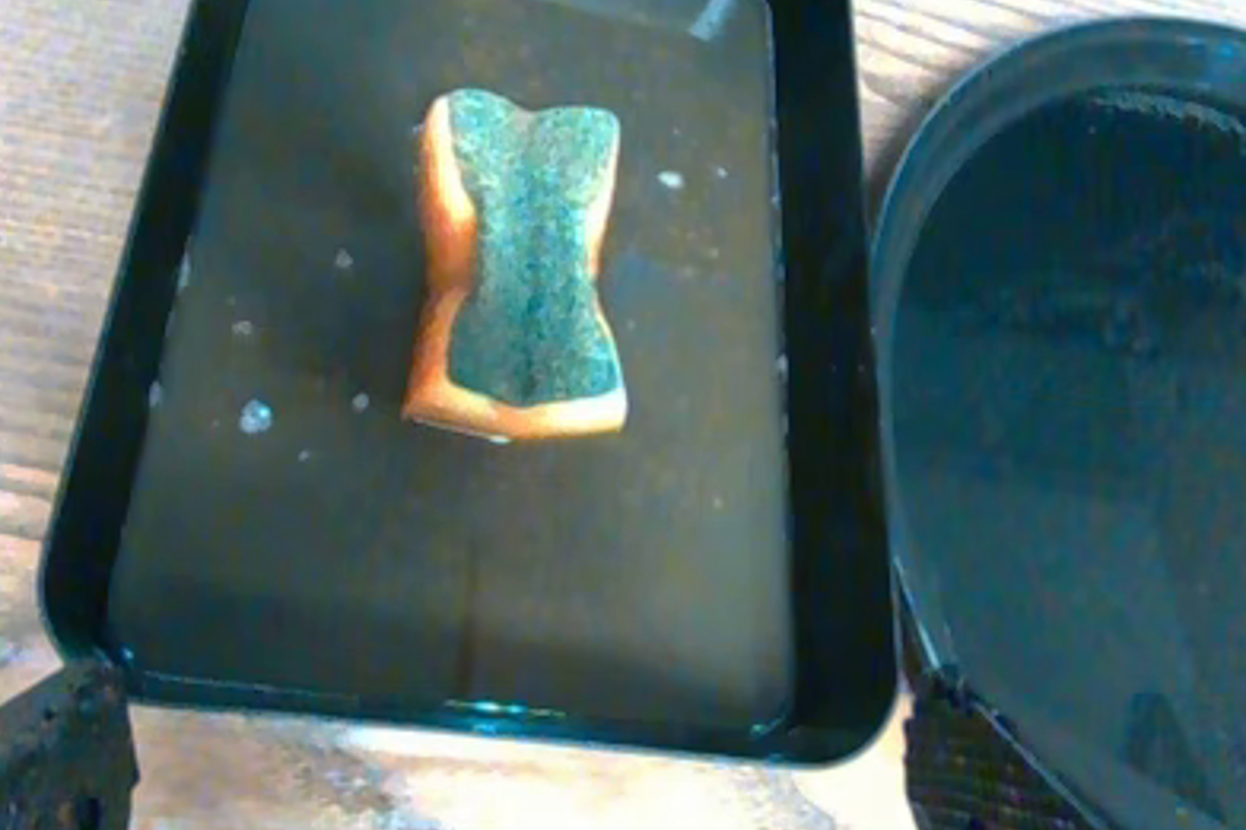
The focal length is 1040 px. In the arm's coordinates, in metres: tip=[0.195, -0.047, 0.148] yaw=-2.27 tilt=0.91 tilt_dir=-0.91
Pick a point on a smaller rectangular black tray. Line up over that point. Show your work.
Smaller rectangular black tray: pixel (182, 319)
Going straight down, the gripper lands at: (338, 774)
Offset right in the picture ≈ -0.048 m
Offset up in the picture ≈ 0.106 m
Picture right, in the arm's axes = (cos(yaw), sin(yaw)) = (cos(-2.27), sin(-2.27)) = (-0.644, -0.765)
Picture up, in the arm's axes = (-sin(yaw), cos(yaw)) = (0.765, -0.644)
Move = offset right * picture right + offset up * picture up = -0.048 * (-0.644, -0.765) + 0.106 * (0.765, -0.644) = (0.112, -0.032) m
Target = tip + move = (0.195, -0.047) + (0.112, -0.032) = (0.307, -0.079) m
Length of the move = sqrt(0.112^2 + (-0.032)^2) = 0.116 m
Already lined up (within 0.02 m)? 0.116 >= 0.02, so no
